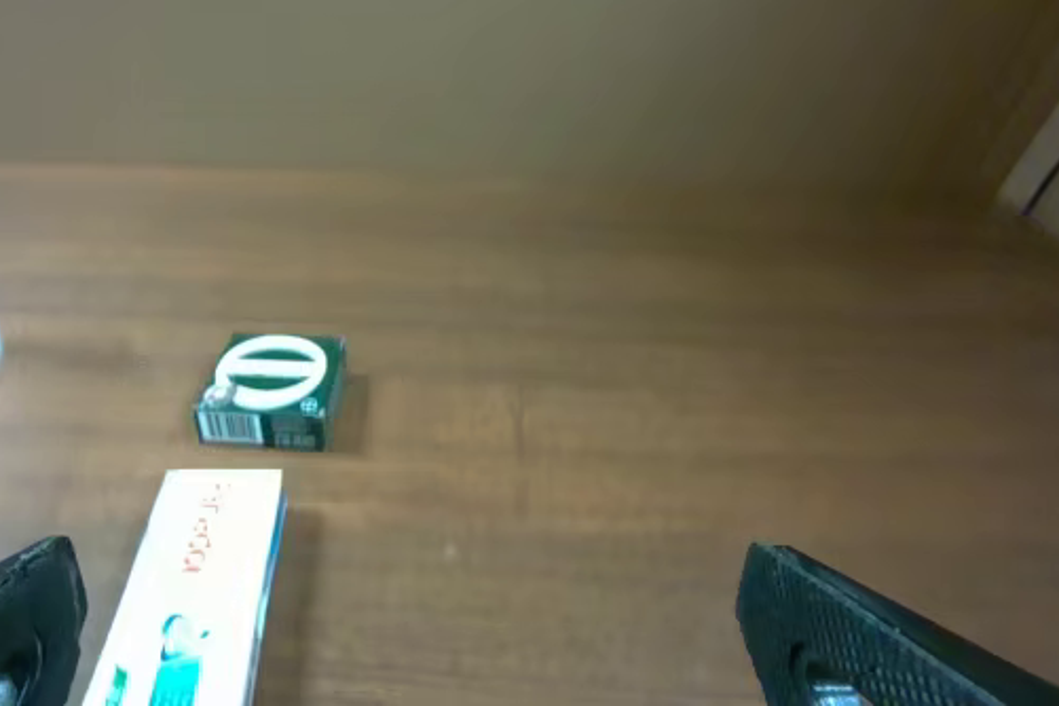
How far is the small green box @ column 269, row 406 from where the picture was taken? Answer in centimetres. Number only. 32.7
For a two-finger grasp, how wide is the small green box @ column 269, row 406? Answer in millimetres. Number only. 67
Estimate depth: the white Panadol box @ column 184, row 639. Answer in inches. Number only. 9.1
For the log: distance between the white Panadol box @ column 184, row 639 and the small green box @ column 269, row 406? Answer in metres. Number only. 0.118
